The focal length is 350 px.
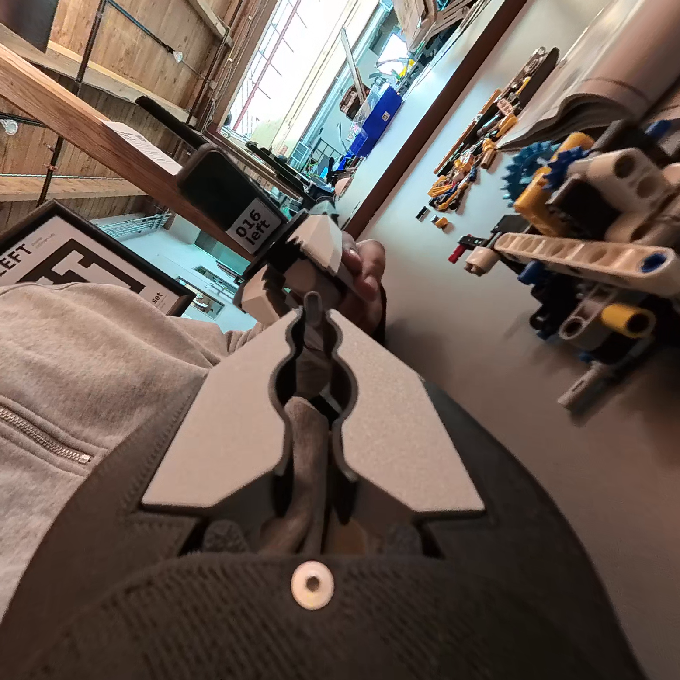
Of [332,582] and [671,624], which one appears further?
[671,624]

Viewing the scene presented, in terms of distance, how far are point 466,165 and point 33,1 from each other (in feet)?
8.22

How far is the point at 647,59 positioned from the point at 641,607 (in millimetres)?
207

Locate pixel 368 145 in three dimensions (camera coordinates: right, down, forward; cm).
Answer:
(12.9, -102.0, 185.8)

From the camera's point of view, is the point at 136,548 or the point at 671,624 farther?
the point at 671,624

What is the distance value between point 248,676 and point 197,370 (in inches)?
11.91

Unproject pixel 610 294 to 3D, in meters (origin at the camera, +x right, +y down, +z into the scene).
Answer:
(0.071, -0.012, 0.100)

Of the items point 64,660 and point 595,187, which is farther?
point 595,187

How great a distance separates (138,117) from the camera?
15.241 feet

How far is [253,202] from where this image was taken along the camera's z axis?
0.27 m

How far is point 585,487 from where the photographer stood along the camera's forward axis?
0.11 meters

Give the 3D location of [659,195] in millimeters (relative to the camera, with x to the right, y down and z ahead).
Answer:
(75, -34, 90)

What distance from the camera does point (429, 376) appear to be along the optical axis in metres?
0.21

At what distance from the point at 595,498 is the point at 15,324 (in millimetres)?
366

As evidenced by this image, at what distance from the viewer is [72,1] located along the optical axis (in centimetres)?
282.8

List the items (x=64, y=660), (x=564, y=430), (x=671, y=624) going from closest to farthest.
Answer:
(x=64, y=660) → (x=671, y=624) → (x=564, y=430)

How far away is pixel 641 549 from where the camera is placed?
0.09m

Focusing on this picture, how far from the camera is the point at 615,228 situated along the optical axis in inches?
3.84

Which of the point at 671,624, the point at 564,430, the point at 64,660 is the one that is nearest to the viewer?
the point at 64,660

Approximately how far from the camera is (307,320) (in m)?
0.14

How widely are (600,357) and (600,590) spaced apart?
0.07 m

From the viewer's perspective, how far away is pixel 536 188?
0.11 meters

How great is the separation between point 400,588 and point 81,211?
19.712 ft
